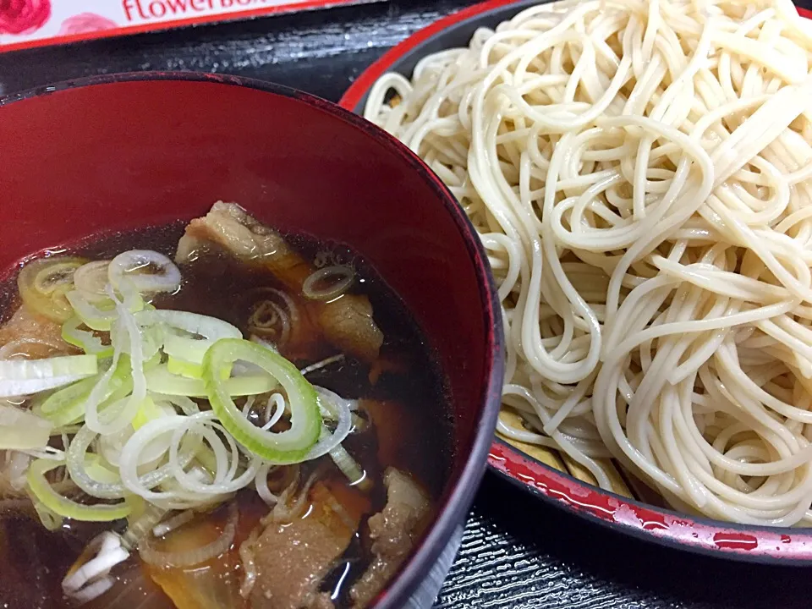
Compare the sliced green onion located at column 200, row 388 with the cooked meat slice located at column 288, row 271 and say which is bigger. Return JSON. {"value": "cooked meat slice"}
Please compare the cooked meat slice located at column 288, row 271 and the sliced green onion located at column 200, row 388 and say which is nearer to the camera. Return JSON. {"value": "sliced green onion"}
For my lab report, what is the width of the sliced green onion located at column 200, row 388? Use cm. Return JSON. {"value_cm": 1.2}
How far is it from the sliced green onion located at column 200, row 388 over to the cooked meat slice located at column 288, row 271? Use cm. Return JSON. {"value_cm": 4.8}
